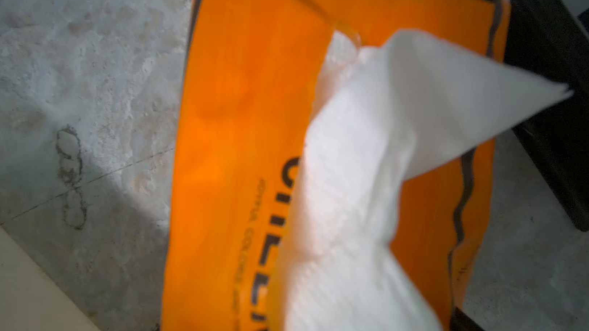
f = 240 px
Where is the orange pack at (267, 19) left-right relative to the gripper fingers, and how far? left by 11 mm
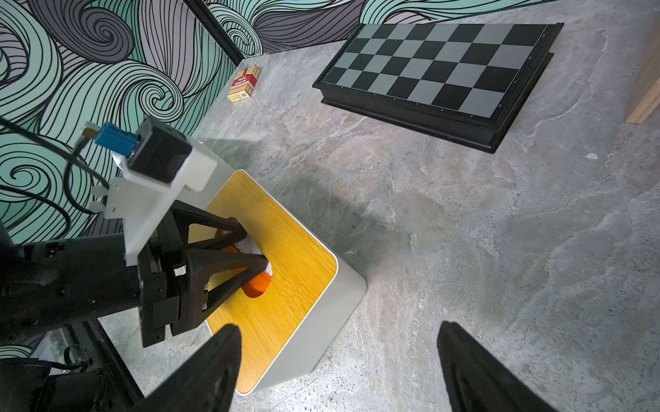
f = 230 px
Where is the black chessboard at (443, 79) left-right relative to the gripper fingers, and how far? right by 136 mm
